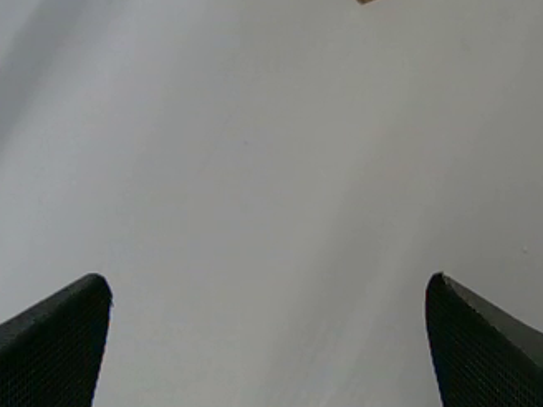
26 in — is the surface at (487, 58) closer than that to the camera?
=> yes
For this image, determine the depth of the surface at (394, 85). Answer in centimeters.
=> 36 cm
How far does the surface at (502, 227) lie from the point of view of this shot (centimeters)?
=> 31 cm
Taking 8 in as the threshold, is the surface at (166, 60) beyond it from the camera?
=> yes
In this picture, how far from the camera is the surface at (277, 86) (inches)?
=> 16 in
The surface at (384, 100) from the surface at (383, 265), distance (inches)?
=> 4 in
